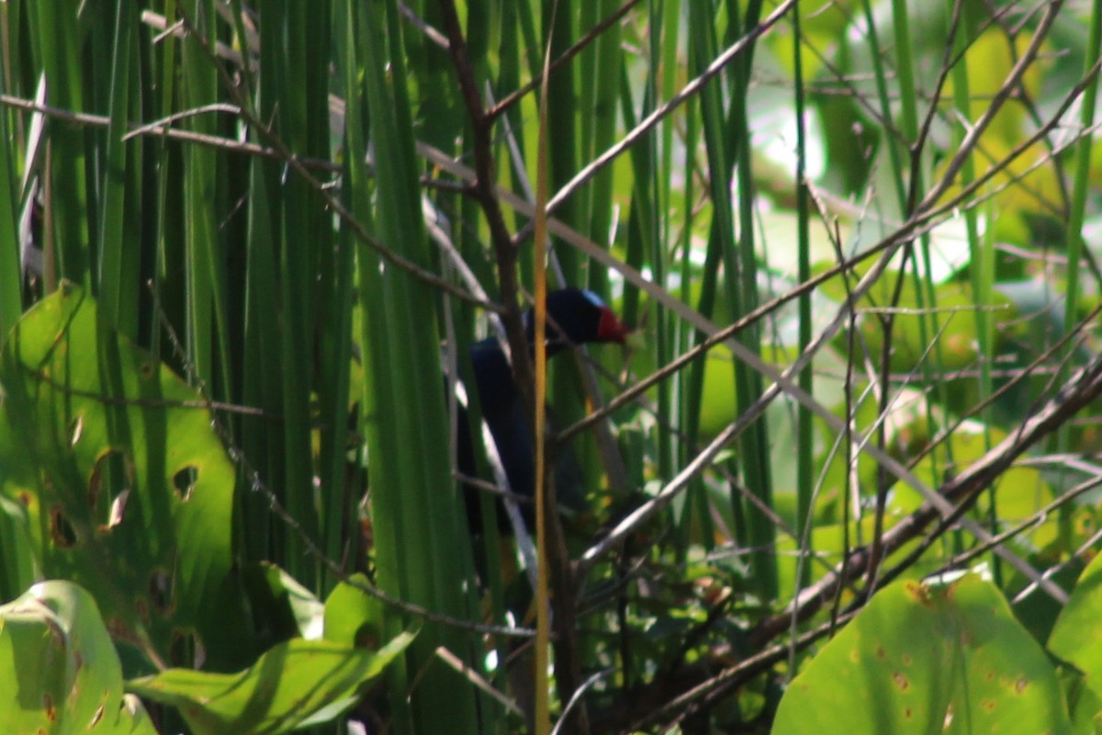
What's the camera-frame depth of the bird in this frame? About 1.60 metres
